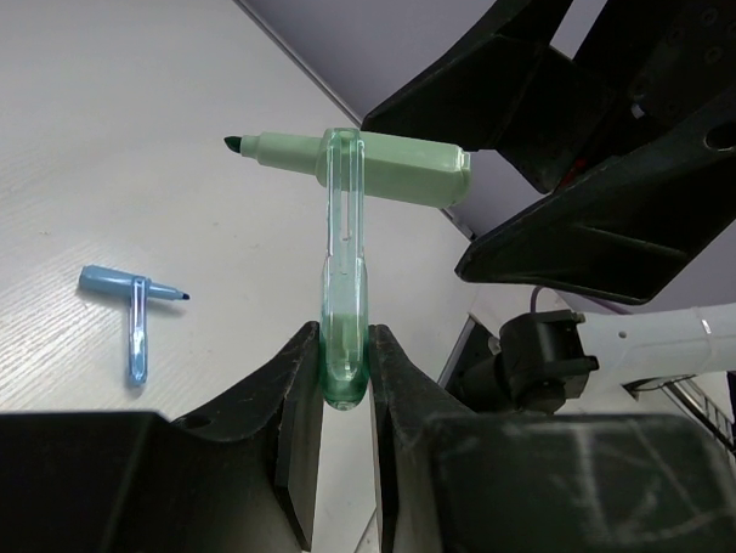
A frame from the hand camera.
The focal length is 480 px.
1. Compute the norm of the vector from the surface at <604, 326> to the surface at <164, 339>.
(A) 38.0 cm
(B) 17.6 cm
(C) 8.1 cm
A
2. How much depth separates the surface at <383, 333> from the surface at <368, 4>?
(A) 52.3 cm
(B) 74.0 cm
A
3. Checking: how far is the surface at <164, 339> from my camera right now?
(A) 66.1 cm
(B) 37.5 cm
B
4. camera to the surface at <604, 326> distance pls
(A) 43.0 cm
(B) 27.4 cm
A
5. distance from camera to the surface at <231, 128>?
(A) 12.3 cm
(B) 53.4 cm
(C) 111.2 cm
(D) 25.6 cm
B
6. is the camera less than 20 cm away from the surface at <71, 128>
(A) No
(B) Yes
A
